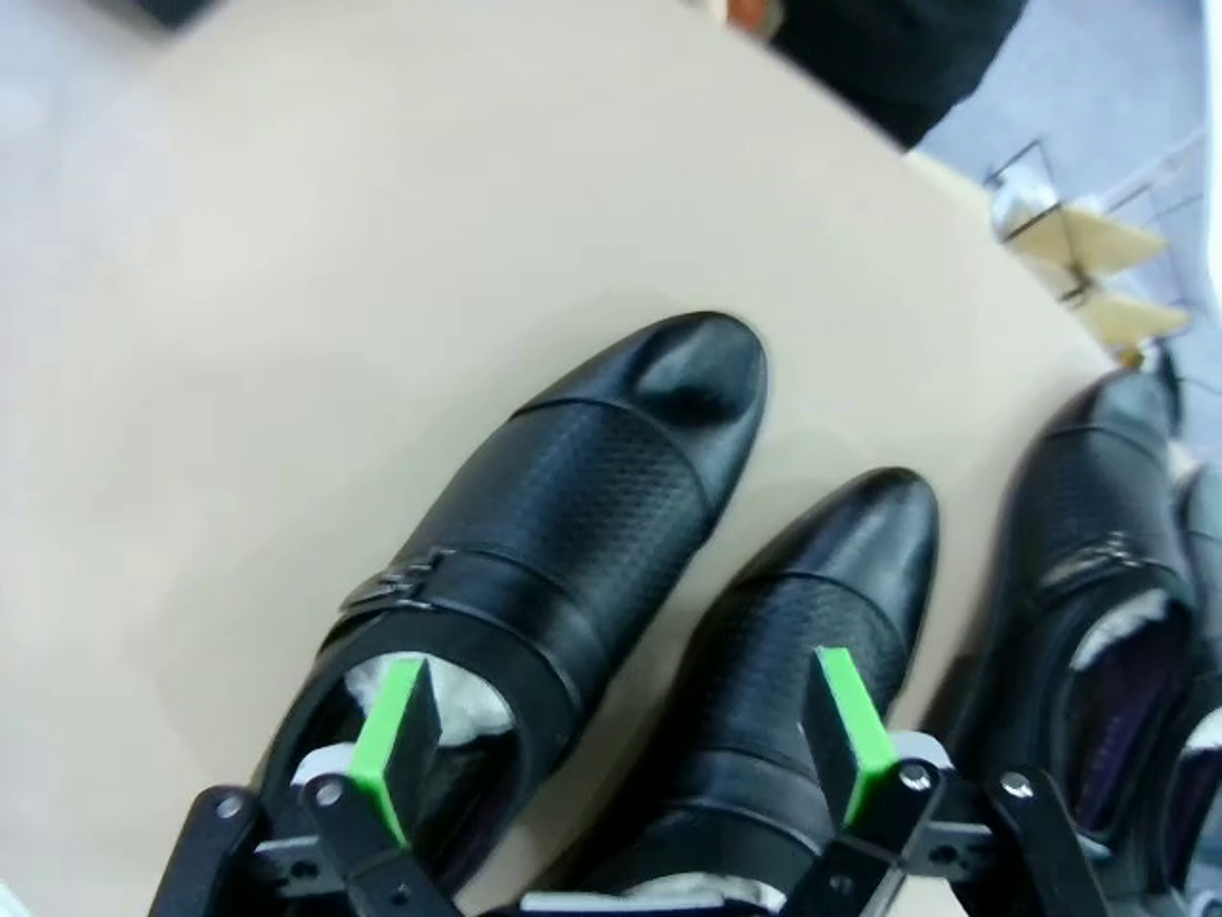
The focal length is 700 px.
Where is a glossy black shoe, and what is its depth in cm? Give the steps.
Position in the image: (558, 539)
Edges: (426, 516), (629, 648)
Apparent size = sqrt((629 - 426)^2 + (648 - 516)^2) = 242 px
Real size: about 7.8 cm
Distance = focal length * real size / apparent size = 700 * 7.8 / 242 = 22.6 cm
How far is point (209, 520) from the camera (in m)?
0.25
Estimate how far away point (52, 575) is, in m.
0.23
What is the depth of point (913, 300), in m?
0.32
